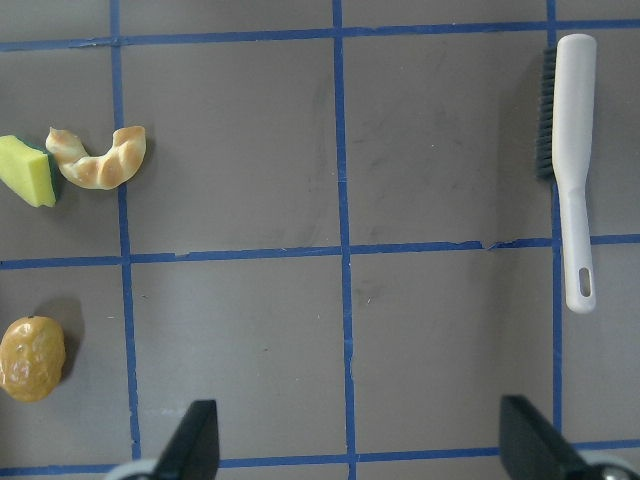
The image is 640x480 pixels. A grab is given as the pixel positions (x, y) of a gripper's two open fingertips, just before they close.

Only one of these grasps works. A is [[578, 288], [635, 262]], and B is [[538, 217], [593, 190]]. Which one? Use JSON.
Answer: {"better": "B", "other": "finger_hits_object"}

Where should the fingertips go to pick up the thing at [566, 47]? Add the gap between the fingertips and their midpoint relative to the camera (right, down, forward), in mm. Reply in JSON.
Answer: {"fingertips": [[524, 173], [598, 171]], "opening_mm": 79, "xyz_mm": [251, -72, 486]}

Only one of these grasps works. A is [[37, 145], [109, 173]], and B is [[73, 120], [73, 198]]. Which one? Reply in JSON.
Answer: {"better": "B", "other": "finger_hits_object"}

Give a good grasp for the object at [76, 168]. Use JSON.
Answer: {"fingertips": [[94, 141], [106, 204]]}

